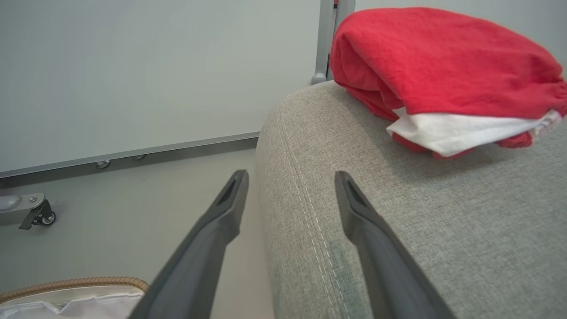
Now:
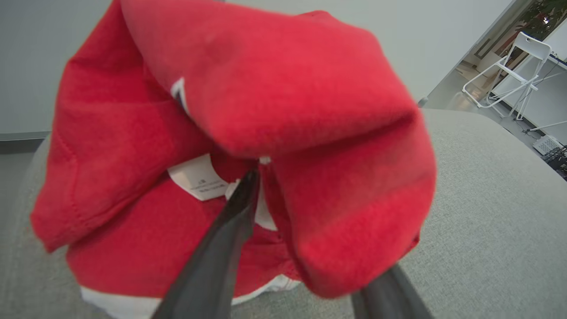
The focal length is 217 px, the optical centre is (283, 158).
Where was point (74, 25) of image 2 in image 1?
[244, 52]
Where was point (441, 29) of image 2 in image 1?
out of view
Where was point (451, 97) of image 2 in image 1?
out of view
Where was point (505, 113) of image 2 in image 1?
out of view
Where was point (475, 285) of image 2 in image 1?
out of view
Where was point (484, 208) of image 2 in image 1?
out of view
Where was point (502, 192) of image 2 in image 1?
out of view
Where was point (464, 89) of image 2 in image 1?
out of view
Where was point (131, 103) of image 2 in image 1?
[382, 43]
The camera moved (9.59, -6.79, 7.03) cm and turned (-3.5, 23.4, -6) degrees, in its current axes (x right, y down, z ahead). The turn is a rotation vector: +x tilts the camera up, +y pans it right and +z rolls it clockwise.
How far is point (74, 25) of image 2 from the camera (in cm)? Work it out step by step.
Same point in image 1: (244, 52)
Lens distortion: too large to triangulate
Depth ≈ 32.9 cm
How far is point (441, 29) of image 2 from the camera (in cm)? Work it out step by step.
Same point in image 1: out of view, so can't triangulate
Depth ≈ 66.9 cm
